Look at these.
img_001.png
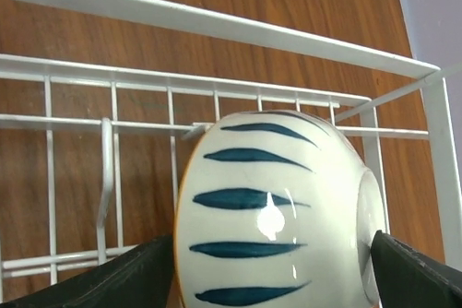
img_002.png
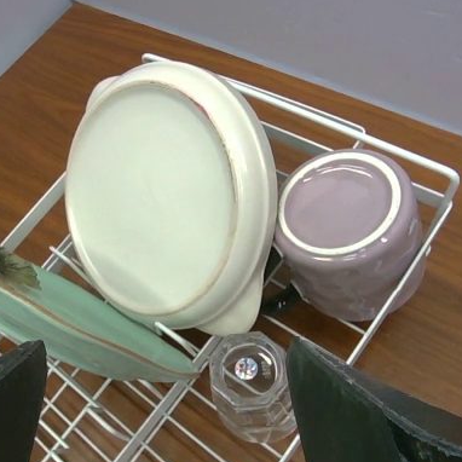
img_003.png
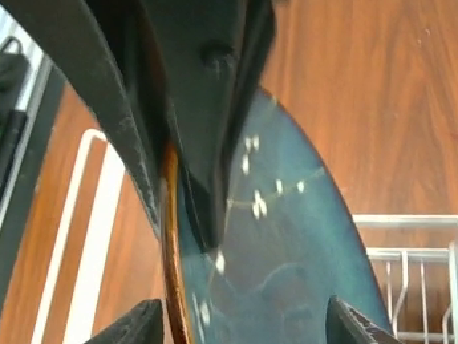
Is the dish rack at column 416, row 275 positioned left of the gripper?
No
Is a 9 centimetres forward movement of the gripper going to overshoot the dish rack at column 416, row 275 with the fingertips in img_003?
No
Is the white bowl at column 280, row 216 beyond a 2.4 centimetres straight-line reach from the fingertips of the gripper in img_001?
Yes
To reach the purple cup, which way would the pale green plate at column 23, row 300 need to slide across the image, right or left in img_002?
Right
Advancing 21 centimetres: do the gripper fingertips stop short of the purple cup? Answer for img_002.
No
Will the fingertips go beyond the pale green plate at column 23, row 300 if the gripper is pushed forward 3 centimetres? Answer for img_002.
No
